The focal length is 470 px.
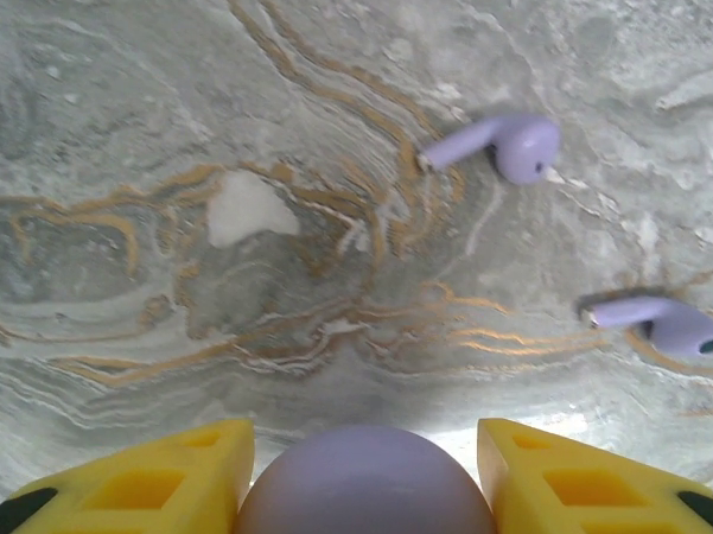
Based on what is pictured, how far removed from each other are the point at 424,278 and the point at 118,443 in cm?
8.8

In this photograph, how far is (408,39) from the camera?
114 mm

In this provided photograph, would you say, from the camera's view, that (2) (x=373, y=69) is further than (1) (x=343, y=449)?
Yes

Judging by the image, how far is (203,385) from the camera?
0.383 feet

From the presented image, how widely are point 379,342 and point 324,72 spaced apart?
0.223ft

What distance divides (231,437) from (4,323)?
0.237ft

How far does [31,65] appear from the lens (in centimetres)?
10.7

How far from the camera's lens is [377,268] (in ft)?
0.387

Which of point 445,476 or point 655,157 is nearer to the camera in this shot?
point 445,476

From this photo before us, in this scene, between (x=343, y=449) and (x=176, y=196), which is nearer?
(x=343, y=449)

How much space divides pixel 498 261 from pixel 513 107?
0.129 ft

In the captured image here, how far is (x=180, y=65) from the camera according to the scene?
0.359 feet

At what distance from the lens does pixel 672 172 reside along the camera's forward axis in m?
0.122

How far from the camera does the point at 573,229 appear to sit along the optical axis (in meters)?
0.121

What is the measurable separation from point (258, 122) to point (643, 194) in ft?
0.333

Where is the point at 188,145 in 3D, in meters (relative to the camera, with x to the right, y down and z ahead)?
(-0.040, -0.029, 0.111)

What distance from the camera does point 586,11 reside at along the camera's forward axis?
0.117m

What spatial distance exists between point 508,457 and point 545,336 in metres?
0.058

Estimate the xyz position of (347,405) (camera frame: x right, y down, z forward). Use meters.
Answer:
(-0.002, 0.036, 0.120)

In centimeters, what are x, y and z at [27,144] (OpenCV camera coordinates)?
(-7.7, -2.9, 10.8)

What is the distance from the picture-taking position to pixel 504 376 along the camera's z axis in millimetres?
123
